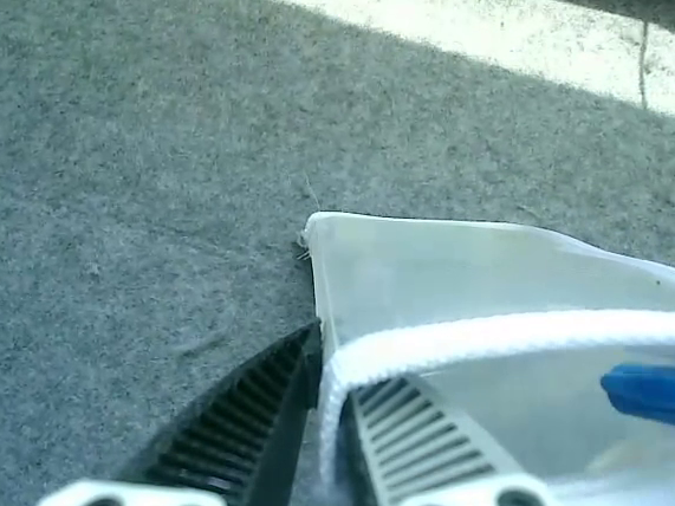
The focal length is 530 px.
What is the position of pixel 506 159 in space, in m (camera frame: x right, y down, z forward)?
(0.098, -0.055, 0.311)

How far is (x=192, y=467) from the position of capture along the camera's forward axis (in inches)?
3.39

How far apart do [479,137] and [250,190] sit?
13.7 cm

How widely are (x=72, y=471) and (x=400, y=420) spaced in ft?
0.854

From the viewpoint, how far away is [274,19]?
32.7 cm

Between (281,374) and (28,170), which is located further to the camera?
(28,170)

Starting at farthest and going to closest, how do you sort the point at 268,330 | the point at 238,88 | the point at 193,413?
1. the point at 238,88
2. the point at 268,330
3. the point at 193,413

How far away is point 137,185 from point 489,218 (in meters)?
0.204

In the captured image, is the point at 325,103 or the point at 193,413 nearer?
the point at 193,413

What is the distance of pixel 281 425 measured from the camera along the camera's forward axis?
0.103m

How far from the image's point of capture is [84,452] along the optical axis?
28.9 cm

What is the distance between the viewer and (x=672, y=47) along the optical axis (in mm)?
321

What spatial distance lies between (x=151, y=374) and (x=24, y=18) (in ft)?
0.759

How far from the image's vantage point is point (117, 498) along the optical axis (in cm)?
7.4

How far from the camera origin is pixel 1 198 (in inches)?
12.27

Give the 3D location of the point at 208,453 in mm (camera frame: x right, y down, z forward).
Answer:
(-22, 34, 90)

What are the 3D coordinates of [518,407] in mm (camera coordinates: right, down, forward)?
(91, 78, 268)

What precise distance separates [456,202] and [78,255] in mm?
218

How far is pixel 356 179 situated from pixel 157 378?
0.158 metres

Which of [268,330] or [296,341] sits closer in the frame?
[296,341]

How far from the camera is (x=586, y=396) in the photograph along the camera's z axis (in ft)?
0.883

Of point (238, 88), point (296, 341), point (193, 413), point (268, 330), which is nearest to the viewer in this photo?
point (193, 413)

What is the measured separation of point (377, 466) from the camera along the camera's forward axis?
0.282ft
